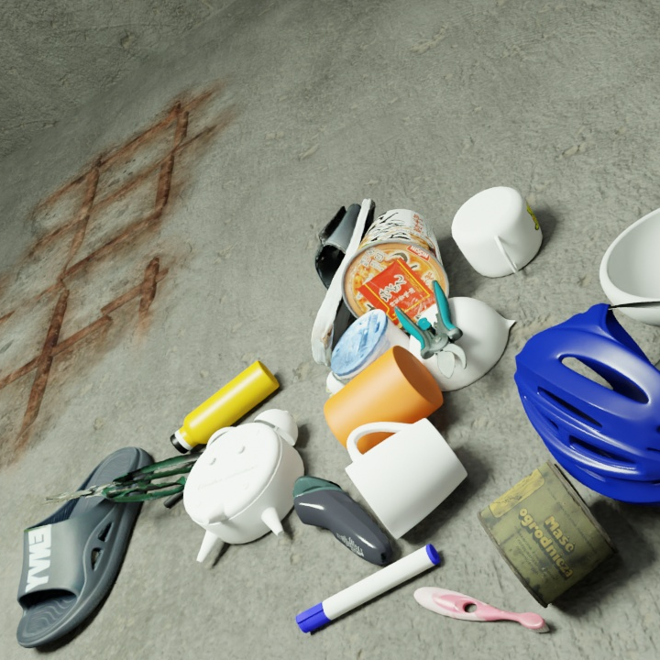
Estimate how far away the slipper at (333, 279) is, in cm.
106.1
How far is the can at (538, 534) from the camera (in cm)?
66.0
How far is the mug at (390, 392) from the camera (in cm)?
85.4
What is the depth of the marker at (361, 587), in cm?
75.8
